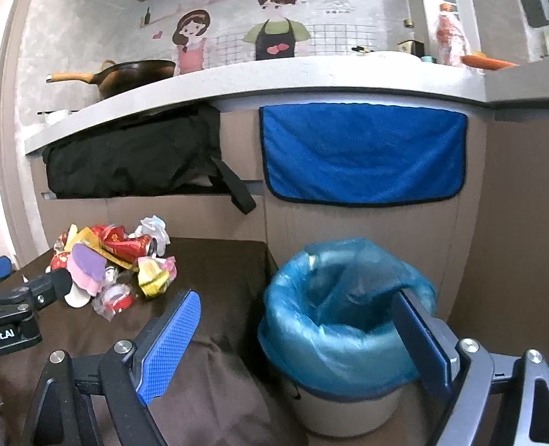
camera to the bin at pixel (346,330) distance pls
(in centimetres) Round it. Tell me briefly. Approximately 27 cm.
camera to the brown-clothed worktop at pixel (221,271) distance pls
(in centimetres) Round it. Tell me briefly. Approximately 42 cm.
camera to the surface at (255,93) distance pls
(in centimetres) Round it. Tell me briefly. Approximately 41 cm.
